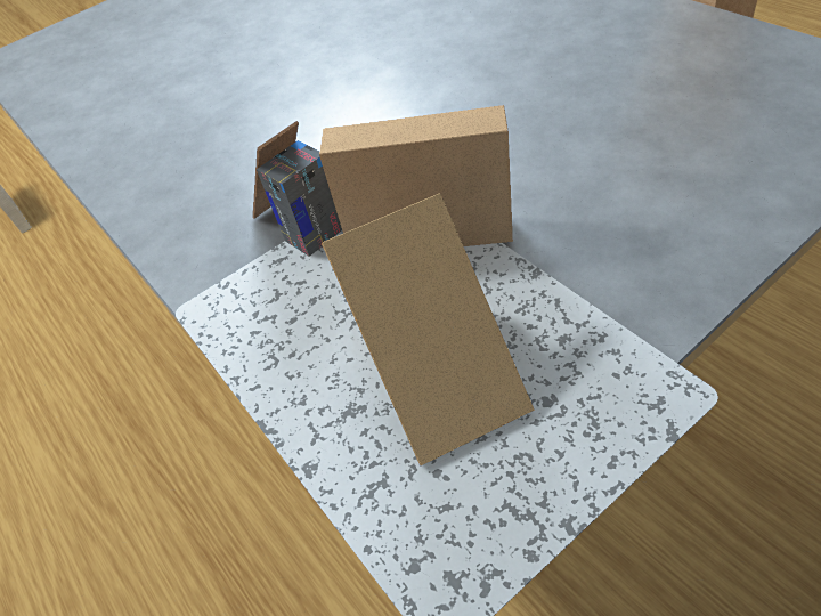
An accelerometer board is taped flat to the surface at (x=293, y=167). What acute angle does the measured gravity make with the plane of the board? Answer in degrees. ~89°
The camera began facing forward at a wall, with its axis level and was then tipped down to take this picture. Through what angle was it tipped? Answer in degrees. ~49°
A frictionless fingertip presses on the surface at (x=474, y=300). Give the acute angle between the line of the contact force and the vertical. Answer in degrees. ~42°
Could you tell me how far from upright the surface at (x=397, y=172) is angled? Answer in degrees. ~0°
